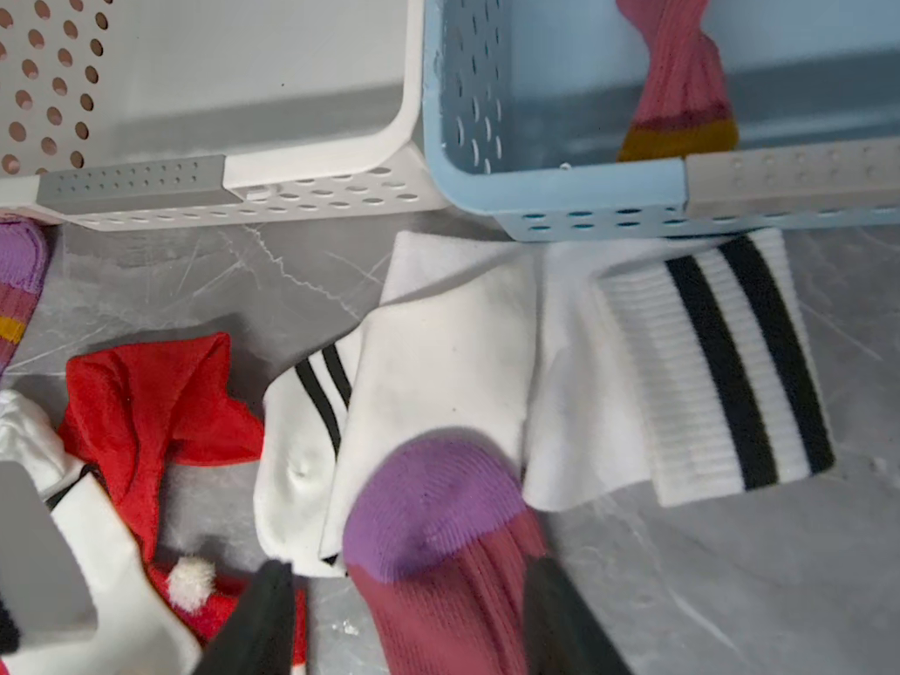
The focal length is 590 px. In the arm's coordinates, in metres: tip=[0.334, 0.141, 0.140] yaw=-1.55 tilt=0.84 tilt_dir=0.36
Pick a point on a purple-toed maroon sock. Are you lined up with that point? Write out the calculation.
Purple-toed maroon sock: at (434, 517)
Where the gripper would land, going straight down: (515, 523)
Gap right in the picture ≈ -0.026 m
Gap up in the picture ≈ 0.002 m
Picture right, in the arm's axes = (cos(yaw), sin(yaw)) = (cos(-1.55), sin(-1.55)) = (0.021, -1.000)
Picture up, in the arm's axes = (-sin(yaw), cos(yaw)) = (1.000, 0.021)
Move = gap right × picture right + gap up × picture up = -0.026 × (0.021, -1.000) + 0.002 × (1.000, 0.021) = (0.001, 0.026) m
Goal = tip + move = (0.334, 0.141) + (0.001, 0.026) = (0.335, 0.167) m
Distance to move = √(0.001² + 0.026²) = 0.026 m
Lined up (within 0.02 m)? 0.026 ≥ 0.02, so no
